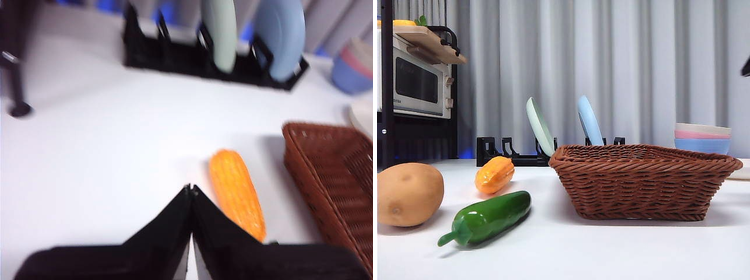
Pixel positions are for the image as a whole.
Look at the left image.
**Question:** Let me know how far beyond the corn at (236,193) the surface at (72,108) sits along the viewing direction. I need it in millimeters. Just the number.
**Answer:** 72

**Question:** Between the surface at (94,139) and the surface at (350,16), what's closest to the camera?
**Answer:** surface at (94,139)

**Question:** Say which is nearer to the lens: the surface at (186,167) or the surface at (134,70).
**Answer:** surface at (186,167)

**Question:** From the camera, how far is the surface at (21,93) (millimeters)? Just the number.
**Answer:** 334

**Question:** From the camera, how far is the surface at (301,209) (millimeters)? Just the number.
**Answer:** 406

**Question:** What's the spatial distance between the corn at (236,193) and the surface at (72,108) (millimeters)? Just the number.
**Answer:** 270

